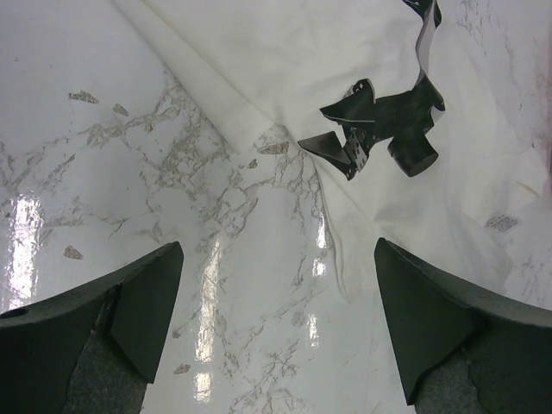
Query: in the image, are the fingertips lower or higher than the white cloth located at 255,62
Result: Lower.
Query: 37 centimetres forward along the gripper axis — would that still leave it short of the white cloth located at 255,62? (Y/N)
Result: N.
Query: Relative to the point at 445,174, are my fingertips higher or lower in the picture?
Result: Lower.
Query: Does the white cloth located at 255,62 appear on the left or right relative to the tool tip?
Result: Left.
